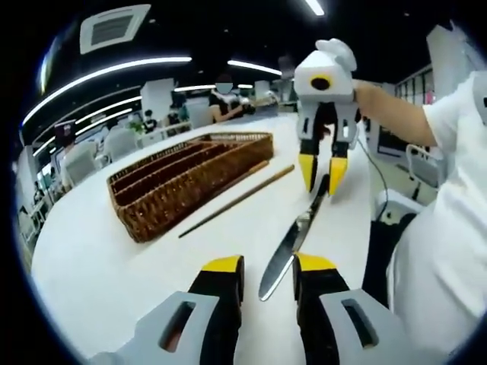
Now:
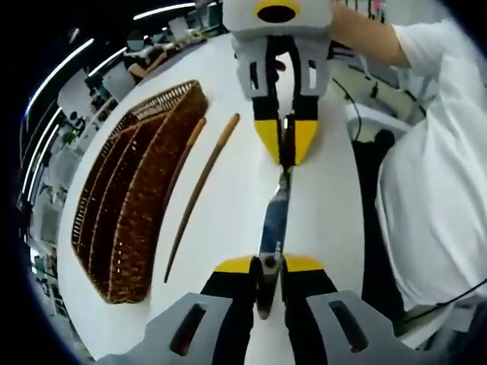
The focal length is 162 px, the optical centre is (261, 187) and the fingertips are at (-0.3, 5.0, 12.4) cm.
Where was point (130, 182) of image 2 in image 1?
[188, 169]
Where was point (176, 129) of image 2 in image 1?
[244, 157]
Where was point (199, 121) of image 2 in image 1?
[264, 161]
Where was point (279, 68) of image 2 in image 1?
[326, 131]
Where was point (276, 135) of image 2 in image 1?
[311, 165]
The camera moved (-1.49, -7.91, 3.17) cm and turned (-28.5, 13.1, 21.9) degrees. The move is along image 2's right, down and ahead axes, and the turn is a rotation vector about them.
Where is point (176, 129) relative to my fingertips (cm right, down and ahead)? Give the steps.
Same point in image 1: (244, 157)
Lens distortion: too large to triangulate
Estimated depth ≈ 18.3 cm
Right of the camera ≈ -11.2 cm
Down from the camera ≈ -7.7 cm
From the fingertips = (right, down, depth) − fingertips = (-11.2, -7.7, 18.3) − (-0.3, 5.0, 12.4) = (-10.9, -12.7, 5.9) cm
Would closing now pinch that exact spot? no
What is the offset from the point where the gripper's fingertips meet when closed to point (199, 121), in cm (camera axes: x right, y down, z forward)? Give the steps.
Same point in image 1: (264, 161)
Lens distortion: too large to triangulate
Estimated depth ≈ 21.6 cm
Right of the camera ≈ -9.3 cm
Down from the camera ≈ -10.0 cm
From the fingertips = (right, down, depth) − fingertips = (-9.3, -10.0, 21.6) − (-0.3, 5.0, 12.4) = (-9.0, -15.0, 9.2) cm
Would closing now pinch that exact spot? no
